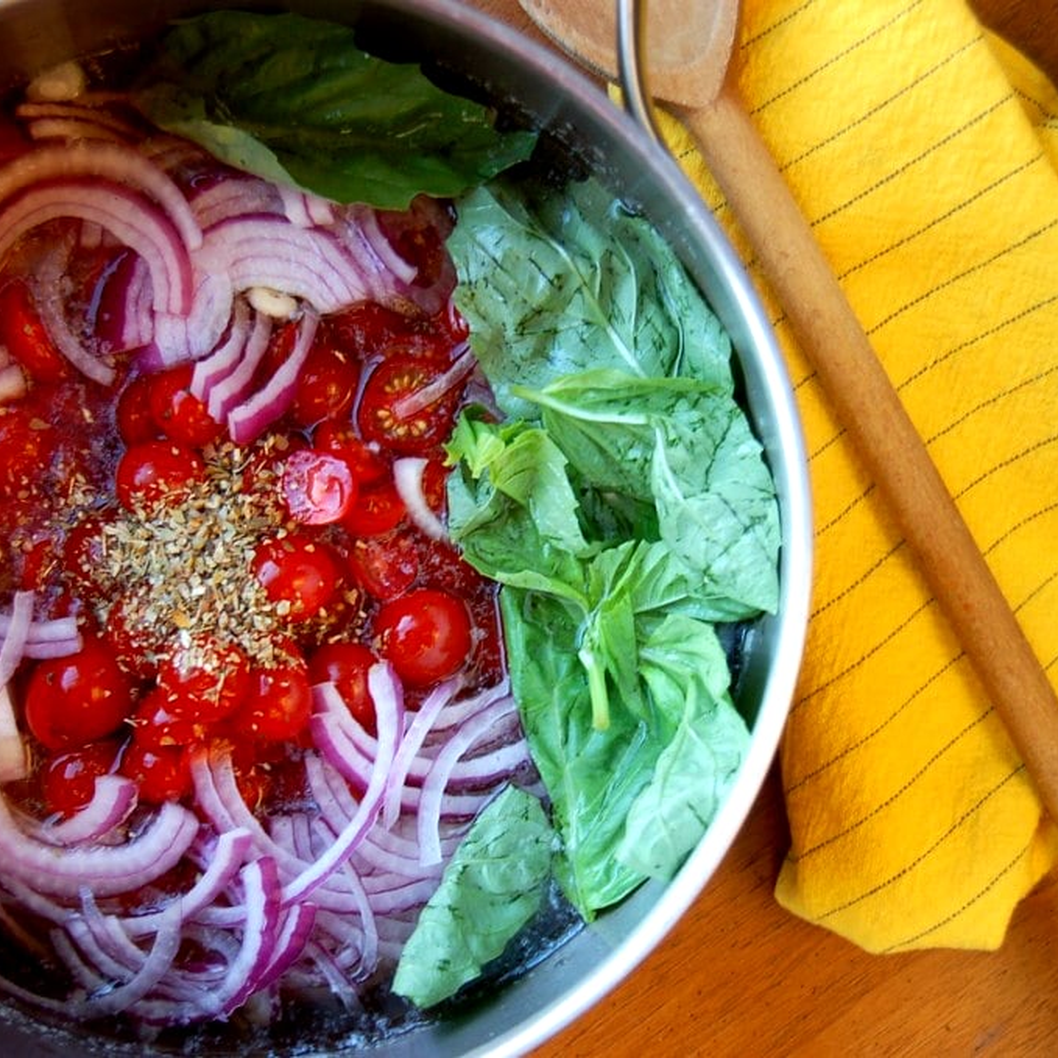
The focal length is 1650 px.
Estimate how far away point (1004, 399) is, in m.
0.38
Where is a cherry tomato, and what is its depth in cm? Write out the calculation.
Location: (77, 697)
Edges: (35, 734), (117, 664)
Apparent size = sqrt((117 - 35)^2 + (734 - 664)^2) = 108 px
Real size: about 2.5 cm
Depth = focal length * real size / apparent size = 1650 * 2.5 / 108 = 38.2 cm
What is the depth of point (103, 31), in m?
0.36
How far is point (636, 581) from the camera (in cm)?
36.7
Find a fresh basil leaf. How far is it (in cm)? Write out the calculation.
Location: (321, 111)
Edges: (155, 63), (529, 155)
Apparent size = sqrt((529 - 155)^2 + (155 - 63)^2) = 385 px
Real size: about 8.6 cm
Depth = focal length * real size / apparent size = 1650 * 8.6 / 385 = 36.9 cm
